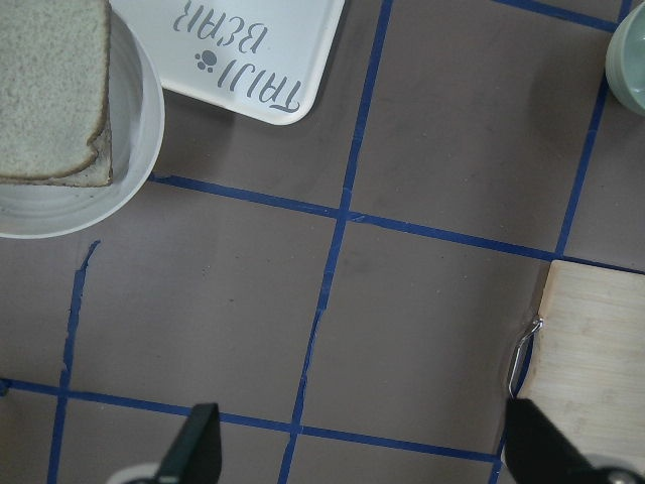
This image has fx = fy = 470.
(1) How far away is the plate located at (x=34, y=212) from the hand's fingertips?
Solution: 35.2 cm.
